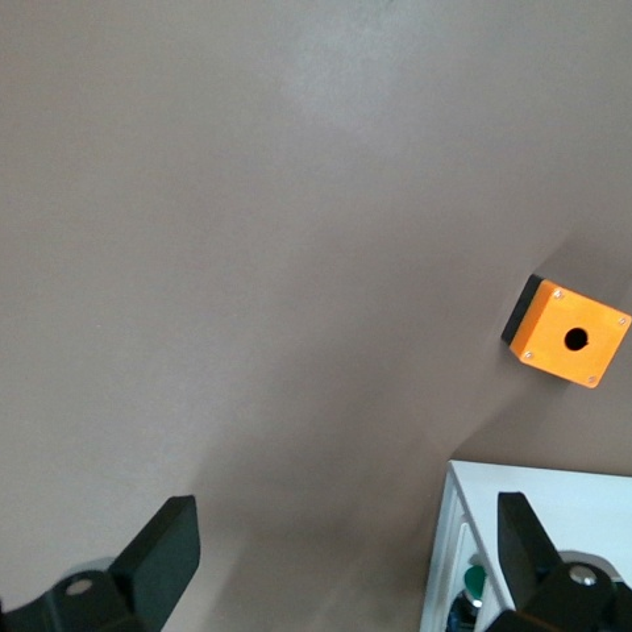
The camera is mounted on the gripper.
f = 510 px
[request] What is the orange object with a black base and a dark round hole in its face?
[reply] A small box-like enclosure
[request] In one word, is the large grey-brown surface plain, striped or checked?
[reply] Plain
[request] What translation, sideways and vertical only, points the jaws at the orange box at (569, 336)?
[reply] 18.0 cm right, 1.0 cm up
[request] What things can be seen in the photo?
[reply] A small two-tone box, a white box-like unit with a green-capped item inside, and two black gripper fingers over a plain grey-brown surface.
